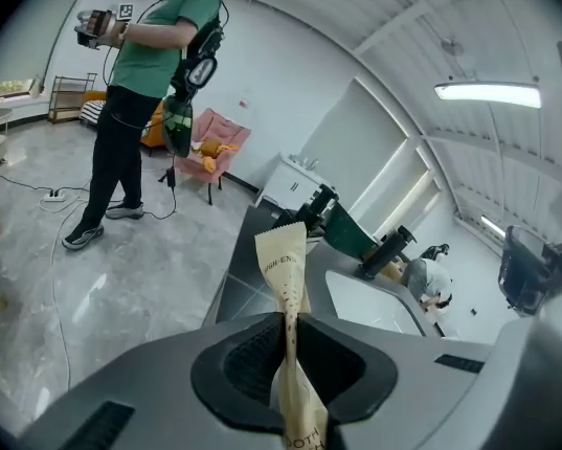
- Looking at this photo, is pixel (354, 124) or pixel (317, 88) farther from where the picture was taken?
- pixel (354, 124)
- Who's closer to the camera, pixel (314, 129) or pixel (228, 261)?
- pixel (228, 261)
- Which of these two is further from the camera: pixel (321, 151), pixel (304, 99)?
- pixel (321, 151)
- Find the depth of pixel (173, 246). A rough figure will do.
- ~1.1 m
